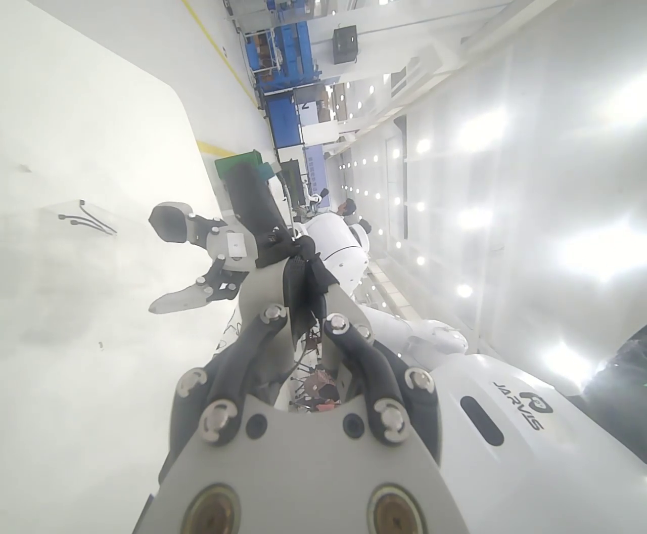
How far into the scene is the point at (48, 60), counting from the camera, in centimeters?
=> 28.1 cm.
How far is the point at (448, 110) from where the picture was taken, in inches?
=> 190.3 in.
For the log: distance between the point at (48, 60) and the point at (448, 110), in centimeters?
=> 638.0 cm.
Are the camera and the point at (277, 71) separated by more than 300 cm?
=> Yes.
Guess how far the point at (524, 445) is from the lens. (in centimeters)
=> 27.9 cm.
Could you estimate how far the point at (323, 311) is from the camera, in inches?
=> 4.1 in.
